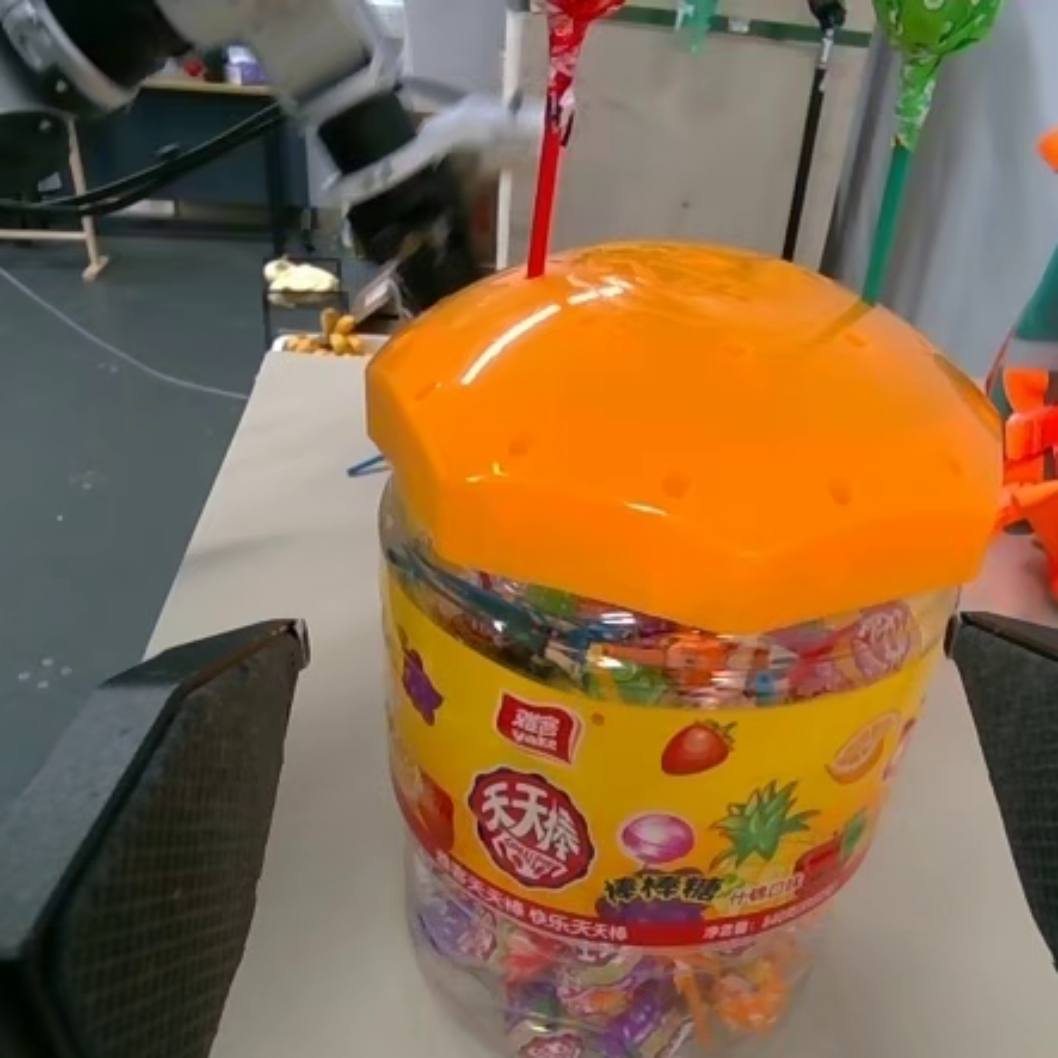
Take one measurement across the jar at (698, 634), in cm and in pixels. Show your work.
True size ≈ 19.5 cm
Opposite edges: (670, 241), (728, 1046)
Apparent size = sqrt((728 - 670)^2 + (1046 - 241)^2) = 807 px
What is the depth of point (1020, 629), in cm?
9.3
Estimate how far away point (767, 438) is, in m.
0.155
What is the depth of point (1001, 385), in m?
0.494
